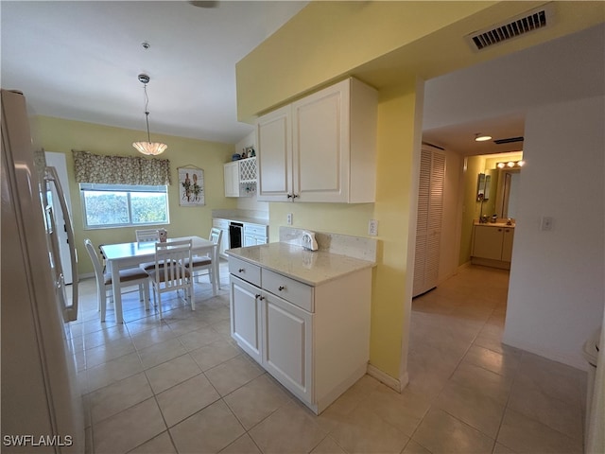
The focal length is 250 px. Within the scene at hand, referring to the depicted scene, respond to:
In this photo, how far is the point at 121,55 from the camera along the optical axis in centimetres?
254

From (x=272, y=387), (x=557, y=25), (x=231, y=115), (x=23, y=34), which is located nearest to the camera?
(x=557, y=25)

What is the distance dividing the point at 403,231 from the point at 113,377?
96.6 inches

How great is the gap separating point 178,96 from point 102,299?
9.12 ft

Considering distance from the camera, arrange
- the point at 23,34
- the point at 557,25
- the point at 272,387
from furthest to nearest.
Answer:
the point at 23,34 → the point at 272,387 → the point at 557,25

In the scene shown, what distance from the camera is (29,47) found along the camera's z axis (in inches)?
95.4

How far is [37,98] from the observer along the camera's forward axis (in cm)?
331

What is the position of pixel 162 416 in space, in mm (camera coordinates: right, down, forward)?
(-904, 1220, 1593)

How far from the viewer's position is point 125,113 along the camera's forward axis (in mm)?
3902

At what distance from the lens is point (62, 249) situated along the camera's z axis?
3453 millimetres

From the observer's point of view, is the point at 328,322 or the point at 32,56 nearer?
the point at 328,322

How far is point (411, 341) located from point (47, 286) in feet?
8.75

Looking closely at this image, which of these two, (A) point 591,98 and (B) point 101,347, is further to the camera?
(B) point 101,347

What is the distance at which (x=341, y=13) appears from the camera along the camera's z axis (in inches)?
57.5

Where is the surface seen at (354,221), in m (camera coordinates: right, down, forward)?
(0.41, -0.04, 1.95)

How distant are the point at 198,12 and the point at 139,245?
270 centimetres

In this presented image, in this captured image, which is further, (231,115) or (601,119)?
(231,115)

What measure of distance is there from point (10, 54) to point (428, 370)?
16.2 ft

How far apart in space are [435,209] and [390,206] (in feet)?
6.79

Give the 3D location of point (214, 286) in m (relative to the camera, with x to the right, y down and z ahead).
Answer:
(-1.25, 0.83, 3.49)

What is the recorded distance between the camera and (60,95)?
3260 millimetres

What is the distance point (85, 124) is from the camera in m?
4.02

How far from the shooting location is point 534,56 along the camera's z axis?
1.76m
